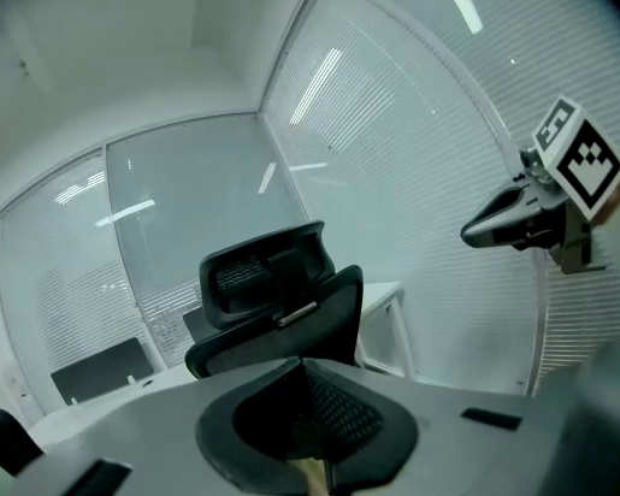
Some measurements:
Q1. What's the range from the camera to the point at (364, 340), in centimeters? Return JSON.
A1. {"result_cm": 132.7}

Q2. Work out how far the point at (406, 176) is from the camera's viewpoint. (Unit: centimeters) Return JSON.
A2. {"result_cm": 72.2}

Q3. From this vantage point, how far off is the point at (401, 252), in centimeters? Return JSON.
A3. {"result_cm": 85.1}

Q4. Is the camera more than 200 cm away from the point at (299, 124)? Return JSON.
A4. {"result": false}

